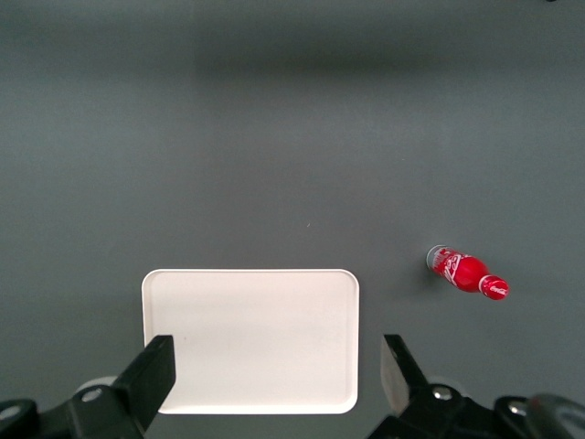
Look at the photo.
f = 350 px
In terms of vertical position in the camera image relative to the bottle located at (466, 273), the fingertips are further down.
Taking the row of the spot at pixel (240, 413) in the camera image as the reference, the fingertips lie above it.
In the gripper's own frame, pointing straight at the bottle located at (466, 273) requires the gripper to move down.
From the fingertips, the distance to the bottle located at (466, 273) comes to 40.7 cm.
